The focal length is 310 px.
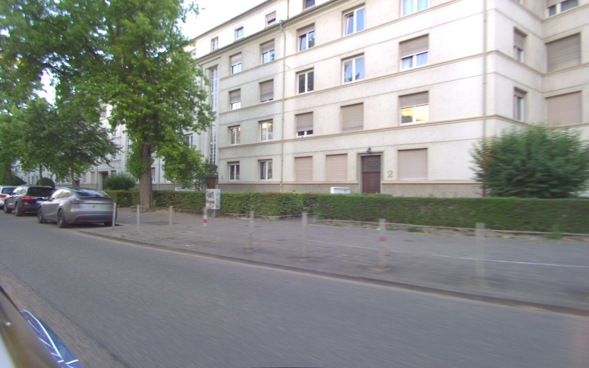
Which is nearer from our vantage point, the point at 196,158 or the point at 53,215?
the point at 53,215

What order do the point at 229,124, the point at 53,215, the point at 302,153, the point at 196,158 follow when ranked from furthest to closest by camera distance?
the point at 229,124
the point at 302,153
the point at 196,158
the point at 53,215

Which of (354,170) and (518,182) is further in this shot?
(354,170)

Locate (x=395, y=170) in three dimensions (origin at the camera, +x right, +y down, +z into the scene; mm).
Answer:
(5919, -700, 17219)

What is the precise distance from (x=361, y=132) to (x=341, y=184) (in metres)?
3.36

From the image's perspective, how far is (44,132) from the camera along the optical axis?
25933 millimetres

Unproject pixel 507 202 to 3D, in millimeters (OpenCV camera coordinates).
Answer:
(6446, 564, 9078)

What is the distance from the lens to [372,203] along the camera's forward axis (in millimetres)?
10837

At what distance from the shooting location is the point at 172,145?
18.0 metres

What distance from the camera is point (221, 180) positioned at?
26.8m

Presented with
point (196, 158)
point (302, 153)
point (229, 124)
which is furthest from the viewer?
point (229, 124)

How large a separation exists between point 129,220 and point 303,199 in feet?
27.6

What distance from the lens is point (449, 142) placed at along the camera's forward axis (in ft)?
50.9

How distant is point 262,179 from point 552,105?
1857 centimetres

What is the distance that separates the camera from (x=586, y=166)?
949 cm

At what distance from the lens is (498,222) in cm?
918

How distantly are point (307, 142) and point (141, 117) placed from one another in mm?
10289

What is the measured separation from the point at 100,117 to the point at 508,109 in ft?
66.1

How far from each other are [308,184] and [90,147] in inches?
737

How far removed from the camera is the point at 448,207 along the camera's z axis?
9.76 metres

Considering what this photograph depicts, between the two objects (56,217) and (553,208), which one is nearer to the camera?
(553,208)

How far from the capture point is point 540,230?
29.2 ft

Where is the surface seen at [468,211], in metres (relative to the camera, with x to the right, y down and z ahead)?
(5.55, 0.85, 9.50)
